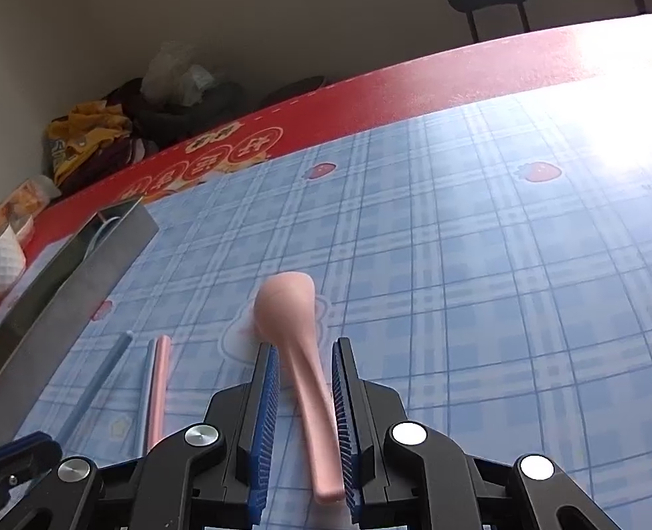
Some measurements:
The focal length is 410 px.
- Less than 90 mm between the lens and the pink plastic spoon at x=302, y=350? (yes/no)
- no
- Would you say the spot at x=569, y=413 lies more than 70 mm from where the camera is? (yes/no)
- yes
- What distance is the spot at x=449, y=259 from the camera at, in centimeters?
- The camera is 20.9 cm from the spot at x=449, y=259.
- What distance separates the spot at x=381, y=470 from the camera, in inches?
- I'd say 2.9 in.
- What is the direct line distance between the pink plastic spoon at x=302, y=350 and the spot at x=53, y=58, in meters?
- 1.380 m or so.
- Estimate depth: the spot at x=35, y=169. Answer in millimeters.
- The spot at x=35, y=169 sits about 937 mm away.
